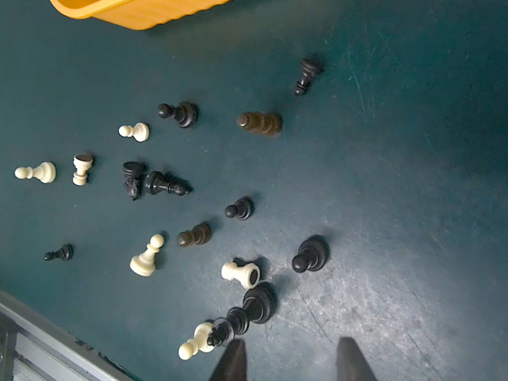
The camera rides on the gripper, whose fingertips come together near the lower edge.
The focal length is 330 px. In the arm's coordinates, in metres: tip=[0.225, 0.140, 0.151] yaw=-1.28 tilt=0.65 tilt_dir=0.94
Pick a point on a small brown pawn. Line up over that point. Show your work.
Small brown pawn: pixel (256, 122)
Going straight down, the gripper lands at: (371, 260)
Offset right in the image ≈ -0.073 m
Offset up in the image ≈ 0.089 m
Image right, in the arm's axes = (cos(yaw), sin(yaw)) = (cos(-1.28), sin(-1.28)) = (0.287, -0.958)
Image up, in the arm's axes = (-sin(yaw), cos(yaw)) = (0.958, 0.287)
Move = offset right × image right + offset up × image up = -0.073 × (0.287, -0.958) + 0.089 × (0.958, 0.287) = (0.064, 0.095) m
Target = tip + move = (0.225, 0.140) + (0.064, 0.095) = (0.289, 0.235) m
Length of the move = √(0.064² + 0.095²) = 0.115 m
Lined up already (within 0.02 m)? 0.115 ≥ 0.02, so no
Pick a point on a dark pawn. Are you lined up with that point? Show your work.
Dark pawn: pixel (183, 113)
Going straight down, the gripper lands at: (371, 260)
Offset right in the image ≈ -0.152 m
Offset up in the image ≈ 0.103 m
Image right, in the arm's axes = (cos(yaw), sin(yaw)) = (cos(-1.28), sin(-1.28)) = (0.287, -0.958)
Image up, in the arm's axes = (-sin(yaw), cos(yaw)) = (0.958, 0.287)
Move = offset right × image right + offset up × image up = -0.152 × (0.287, -0.958) + 0.103 × (0.958, 0.287) = (0.055, 0.175) m
Target = tip + move = (0.225, 0.140) + (0.055, 0.175) = (0.280, 0.315) m
Length of the move = √(0.055² + 0.175²) = 0.183 m
Lined up (within 0.02 m)? 0.183 ≥ 0.02, so no
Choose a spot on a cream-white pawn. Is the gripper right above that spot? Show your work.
Cream-white pawn: pixel (143, 262)
Going straight down, the gripper lands at: (371, 260)
Offset right in the image ≈ -0.196 m
Offset up in the image ≈ -0.017 m
Image right, in the arm's axes = (cos(yaw), sin(yaw)) = (cos(-1.28), sin(-1.28)) = (0.287, -0.958)
Image up, in the arm's axes = (-sin(yaw), cos(yaw)) = (0.958, 0.287)
Move = offset right × image right + offset up × image up = -0.196 × (0.287, -0.958) + (-0.017) × (0.958, 0.287) = (-0.073, 0.183) m
Target = tip + move = (0.225, 0.140) + (-0.073, 0.183) = (0.152, 0.323) m
Length of the move = √((-0.073)² + 0.183²) = 0.197 m
Lined up (within 0.02 m)? 0.197 ≥ 0.02, so no
